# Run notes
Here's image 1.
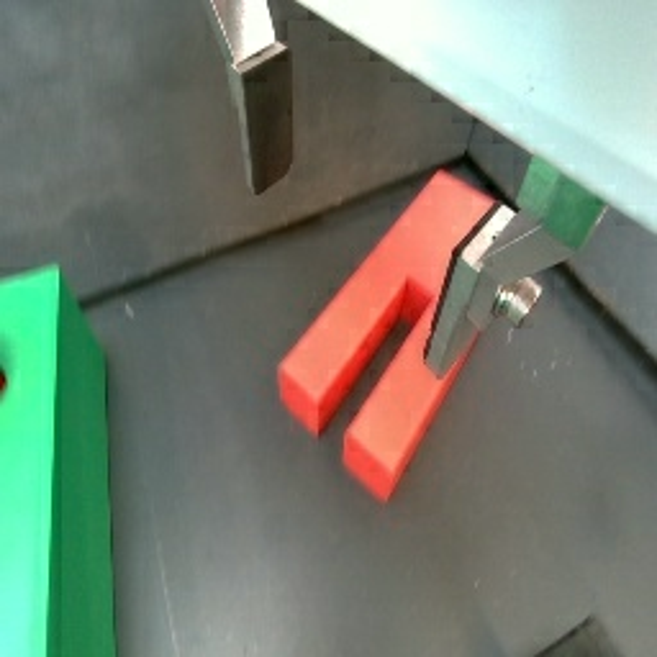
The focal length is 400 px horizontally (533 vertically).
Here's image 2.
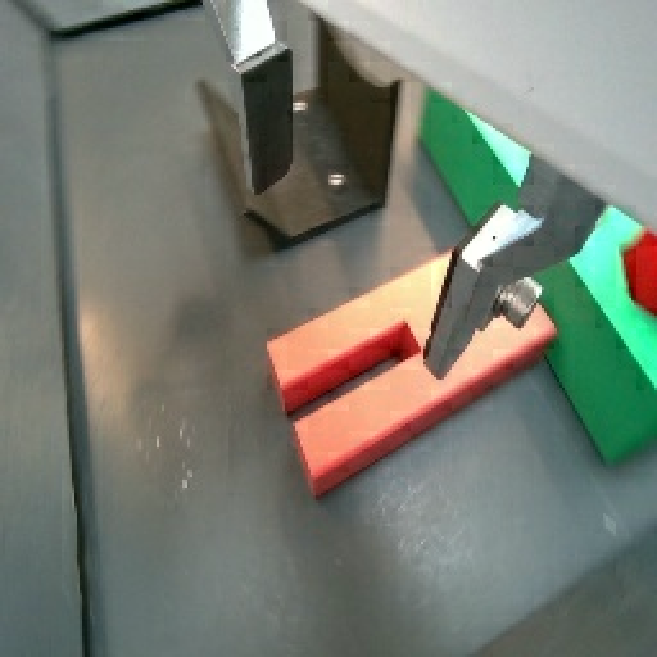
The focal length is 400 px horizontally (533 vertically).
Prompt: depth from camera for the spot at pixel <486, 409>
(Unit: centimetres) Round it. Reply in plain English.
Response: Close to 23 centimetres.

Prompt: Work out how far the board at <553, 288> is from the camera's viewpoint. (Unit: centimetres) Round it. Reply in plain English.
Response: I'd say 23 centimetres.

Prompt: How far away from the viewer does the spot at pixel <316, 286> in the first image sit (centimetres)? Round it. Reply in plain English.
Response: The camera is 24 centimetres from the spot at pixel <316, 286> in the first image.

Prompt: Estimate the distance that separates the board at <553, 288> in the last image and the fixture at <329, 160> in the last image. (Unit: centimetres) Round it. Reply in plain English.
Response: Best guess: 17 centimetres.

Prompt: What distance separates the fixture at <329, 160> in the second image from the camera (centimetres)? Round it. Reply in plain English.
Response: Approximately 31 centimetres.

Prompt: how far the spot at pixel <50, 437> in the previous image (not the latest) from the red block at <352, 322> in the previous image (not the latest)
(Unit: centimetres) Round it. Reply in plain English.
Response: About 13 centimetres apart.

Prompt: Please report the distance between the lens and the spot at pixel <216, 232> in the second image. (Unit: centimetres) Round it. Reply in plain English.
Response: It's roughly 29 centimetres from the lens.

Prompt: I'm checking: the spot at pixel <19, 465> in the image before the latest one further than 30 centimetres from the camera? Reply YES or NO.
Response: NO

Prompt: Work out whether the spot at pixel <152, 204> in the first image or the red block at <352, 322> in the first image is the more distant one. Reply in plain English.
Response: The more distant is the spot at pixel <152, 204> in the first image.

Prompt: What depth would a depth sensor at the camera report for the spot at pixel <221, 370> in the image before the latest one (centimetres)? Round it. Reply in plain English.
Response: About 21 centimetres from the camera.

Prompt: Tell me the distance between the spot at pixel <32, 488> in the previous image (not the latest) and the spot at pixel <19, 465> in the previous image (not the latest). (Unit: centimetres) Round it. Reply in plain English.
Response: Best guess: 1 centimetre.

